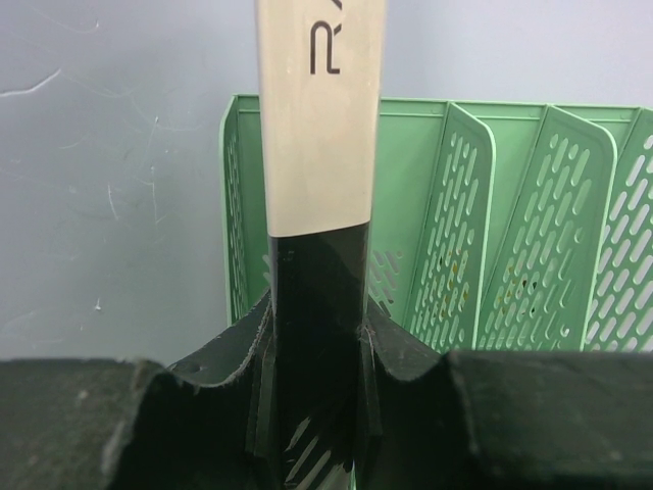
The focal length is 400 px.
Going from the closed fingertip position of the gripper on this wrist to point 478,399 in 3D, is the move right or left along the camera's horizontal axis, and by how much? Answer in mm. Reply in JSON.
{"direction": "right", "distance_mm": 17}

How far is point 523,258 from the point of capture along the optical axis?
0.33 m

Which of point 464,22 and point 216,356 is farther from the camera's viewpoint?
point 464,22

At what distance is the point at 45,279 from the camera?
0.22 m

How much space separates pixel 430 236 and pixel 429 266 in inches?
1.06

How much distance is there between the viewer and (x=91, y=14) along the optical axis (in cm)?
21.1

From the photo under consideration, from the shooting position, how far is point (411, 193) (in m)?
0.33

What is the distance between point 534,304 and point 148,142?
32.4 cm

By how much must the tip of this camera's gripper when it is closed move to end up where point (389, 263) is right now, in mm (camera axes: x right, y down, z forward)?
(60, -3, 218)

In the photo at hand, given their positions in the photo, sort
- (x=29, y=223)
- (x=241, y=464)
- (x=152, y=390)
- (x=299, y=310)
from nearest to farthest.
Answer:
(x=152, y=390)
(x=241, y=464)
(x=299, y=310)
(x=29, y=223)

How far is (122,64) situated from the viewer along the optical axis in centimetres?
23.8

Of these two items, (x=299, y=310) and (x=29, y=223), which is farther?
(x=29, y=223)

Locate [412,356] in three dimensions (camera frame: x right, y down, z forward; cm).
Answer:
(1.7, 2.2, 8.2)

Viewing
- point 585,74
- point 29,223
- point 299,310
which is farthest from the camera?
point 585,74

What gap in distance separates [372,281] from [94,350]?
0.23 metres

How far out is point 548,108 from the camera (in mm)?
291

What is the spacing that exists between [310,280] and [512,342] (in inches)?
13.24

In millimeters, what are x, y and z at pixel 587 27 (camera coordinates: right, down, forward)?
(232, -197, 355)

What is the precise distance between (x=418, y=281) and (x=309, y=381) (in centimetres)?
28.5

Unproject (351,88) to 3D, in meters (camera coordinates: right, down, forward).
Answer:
(0.005, -0.030, 0.075)

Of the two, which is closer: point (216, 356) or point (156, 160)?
point (216, 356)

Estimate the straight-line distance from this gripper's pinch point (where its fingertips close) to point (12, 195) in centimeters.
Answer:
16.6

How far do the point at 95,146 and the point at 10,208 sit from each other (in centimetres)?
5.8

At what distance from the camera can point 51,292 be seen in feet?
0.75

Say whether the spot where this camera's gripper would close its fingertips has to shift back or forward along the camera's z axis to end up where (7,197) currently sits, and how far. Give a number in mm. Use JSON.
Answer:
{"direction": "forward", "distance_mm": 45}

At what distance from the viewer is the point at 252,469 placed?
0.244 feet

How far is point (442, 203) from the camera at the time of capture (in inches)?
12.46
